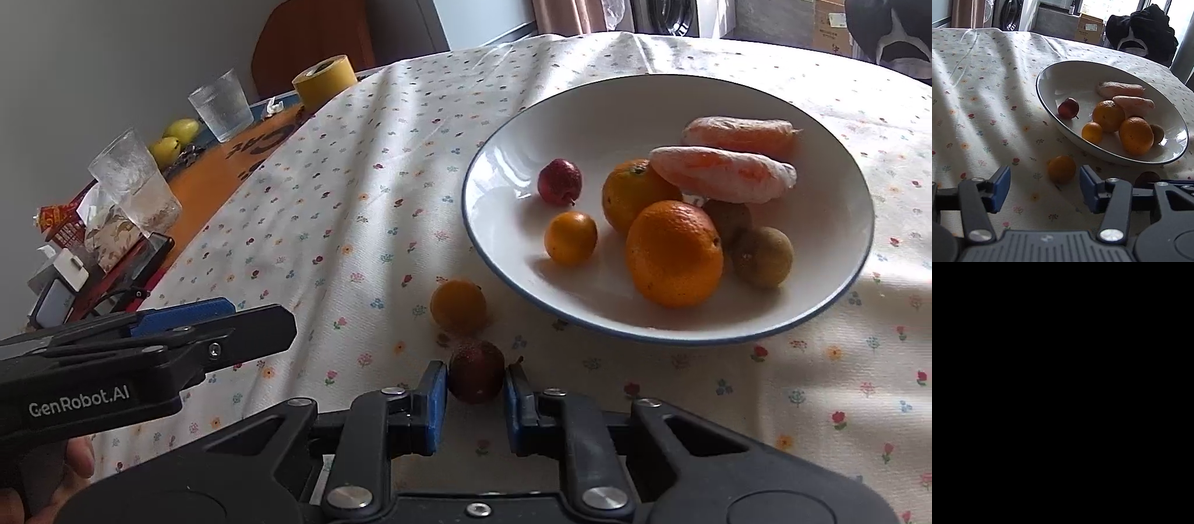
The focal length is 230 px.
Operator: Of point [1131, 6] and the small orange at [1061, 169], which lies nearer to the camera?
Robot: the small orange at [1061, 169]
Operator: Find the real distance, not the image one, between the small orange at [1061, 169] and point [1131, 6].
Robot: 2.861 m
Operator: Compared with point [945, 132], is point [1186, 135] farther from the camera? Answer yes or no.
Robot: yes
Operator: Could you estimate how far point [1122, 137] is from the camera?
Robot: 0.237 m
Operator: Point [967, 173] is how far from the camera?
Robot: 0.174 m
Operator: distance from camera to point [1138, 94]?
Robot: 0.317 m
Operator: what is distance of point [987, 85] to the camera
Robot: 0.284 m
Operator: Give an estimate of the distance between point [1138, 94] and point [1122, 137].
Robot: 0.112 m
